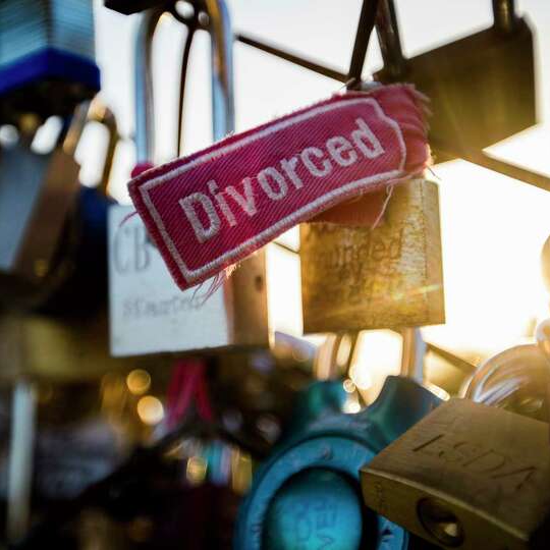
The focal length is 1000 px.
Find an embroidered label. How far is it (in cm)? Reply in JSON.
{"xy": [279, 178], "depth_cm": 26.6}
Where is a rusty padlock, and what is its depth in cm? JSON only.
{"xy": [377, 267], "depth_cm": 28.8}
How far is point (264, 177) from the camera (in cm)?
26.5
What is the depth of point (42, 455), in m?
0.430
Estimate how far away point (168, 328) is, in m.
0.322
